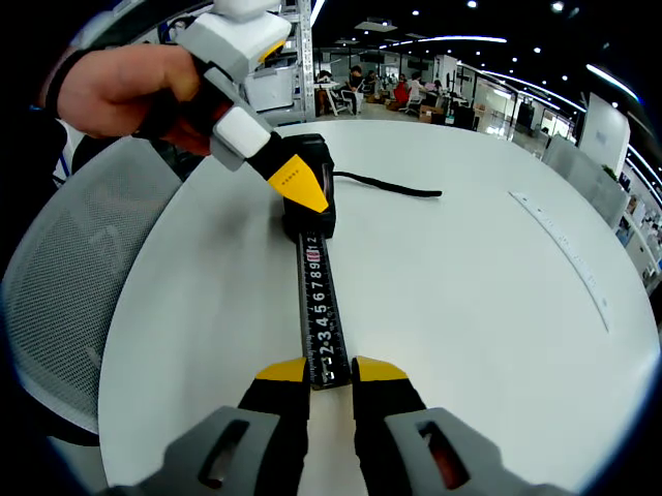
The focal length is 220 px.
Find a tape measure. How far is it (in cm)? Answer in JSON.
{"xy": [325, 351], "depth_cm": 11.3}
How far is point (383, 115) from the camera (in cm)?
363.5
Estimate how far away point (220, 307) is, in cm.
15.6
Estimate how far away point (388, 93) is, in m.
4.23
